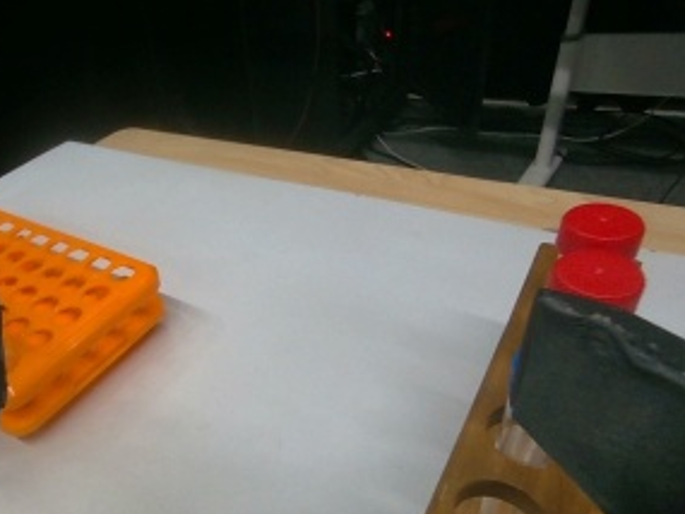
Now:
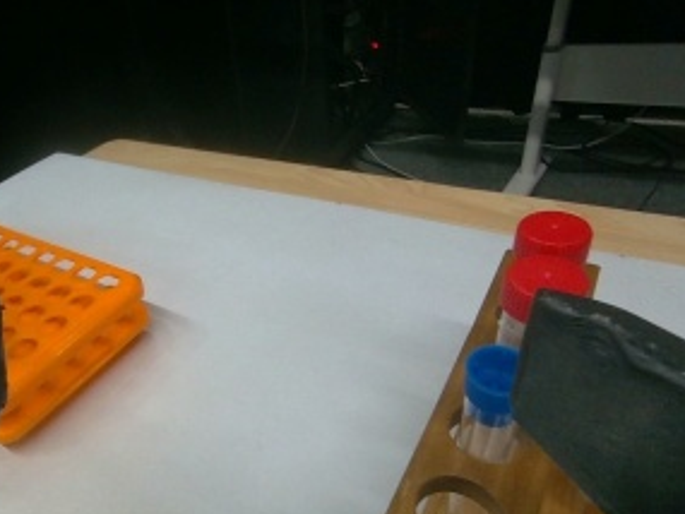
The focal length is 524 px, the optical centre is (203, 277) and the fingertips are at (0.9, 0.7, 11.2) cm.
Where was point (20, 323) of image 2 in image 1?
[33, 313]
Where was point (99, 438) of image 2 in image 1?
[114, 431]
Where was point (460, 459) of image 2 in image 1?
[499, 462]
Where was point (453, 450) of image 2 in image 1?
[491, 452]
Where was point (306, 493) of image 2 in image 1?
[328, 492]
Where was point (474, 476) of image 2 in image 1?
[516, 481]
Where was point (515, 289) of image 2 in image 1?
[563, 285]
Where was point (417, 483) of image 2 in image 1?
[454, 488]
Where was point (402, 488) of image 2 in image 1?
[439, 493]
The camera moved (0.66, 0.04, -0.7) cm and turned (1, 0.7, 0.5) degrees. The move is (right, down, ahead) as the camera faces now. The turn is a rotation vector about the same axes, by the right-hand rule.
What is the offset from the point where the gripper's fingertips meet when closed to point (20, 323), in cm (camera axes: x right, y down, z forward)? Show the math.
Same point in image 1: (33, 313)
Lens distortion: small
Corrected for the turn = (33, 313) rotated by (-1, -0.7, -0.5) degrees = (26, 324)
Disparity in x = 26 - 20 = 6 px, too small to triangulate
Estimated depth ≈ 32.1 cm
Right of the camera = (x - centre x) * depth / focal length = (20 - 203) * 32.1 / 524 = -11.2 cm
Down from the camera = (y - centre y) * depth / focal length = (323 - 277) * 32.1 / 524 = 2.8 cm
From the fingertips = (right, down, depth) - fingertips = (-11.2, 2.8, 32.1) - (0.9, 0.7, 11.2) = (-12.1, 2.1, 20.9) cm
Between the fingers? no
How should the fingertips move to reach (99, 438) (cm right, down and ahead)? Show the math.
Same point in image 1: (114, 431)
Lens distortion: small
Corrected for the turn = (114, 431) rotated by (-1, -0.7, -0.5) degrees = (108, 442)
Disparity in x = 108 - 99 = 9 px, too small to triangulate
Estimated depth ≈ 29.5 cm
Right of the camera = (x - centre x) * depth / focal length = (99 - 203) * 29.5 / 524 = -5.9 cm
Down from the camera = (y - centre y) * depth / focal length = (438 - 277) * 29.5 / 524 = 9.1 cm
From the fingertips = (right, down, depth) - fingertips = (-5.9, 9.1, 29.5) - (0.9, 0.7, 11.2) = (-6.8, 8.4, 18.3) cm
Between the fingers? no
